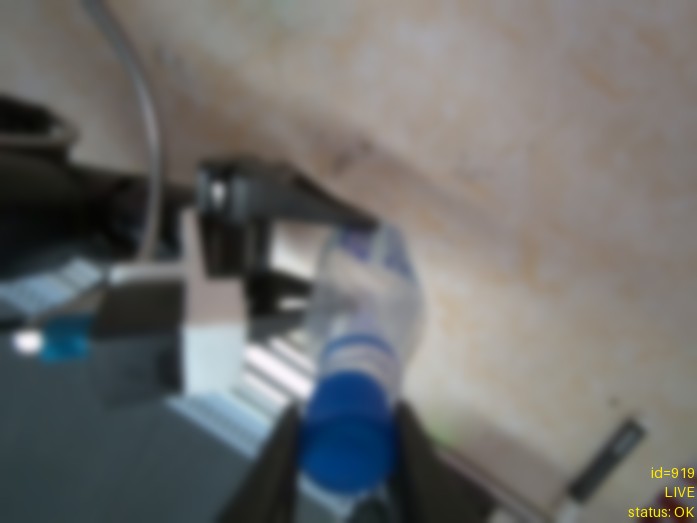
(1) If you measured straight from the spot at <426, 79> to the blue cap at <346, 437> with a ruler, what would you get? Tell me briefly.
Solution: About 301 mm, straight-line.
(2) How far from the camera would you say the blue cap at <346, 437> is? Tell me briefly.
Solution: That's 74 mm.
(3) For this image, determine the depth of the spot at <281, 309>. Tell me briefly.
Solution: About 186 mm.
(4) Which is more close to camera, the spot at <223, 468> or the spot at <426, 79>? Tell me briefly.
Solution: It looks like the spot at <426, 79> is nearer.
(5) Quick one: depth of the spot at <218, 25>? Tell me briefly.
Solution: The camera is 273 mm from the spot at <218, 25>.
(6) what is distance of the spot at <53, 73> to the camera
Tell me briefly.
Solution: Approximately 280 mm.
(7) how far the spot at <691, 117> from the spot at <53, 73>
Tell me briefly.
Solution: The distance is about 625 mm.
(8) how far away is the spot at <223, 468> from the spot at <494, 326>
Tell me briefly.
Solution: 341 mm
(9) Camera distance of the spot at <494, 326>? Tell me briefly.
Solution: Close to 316 mm.
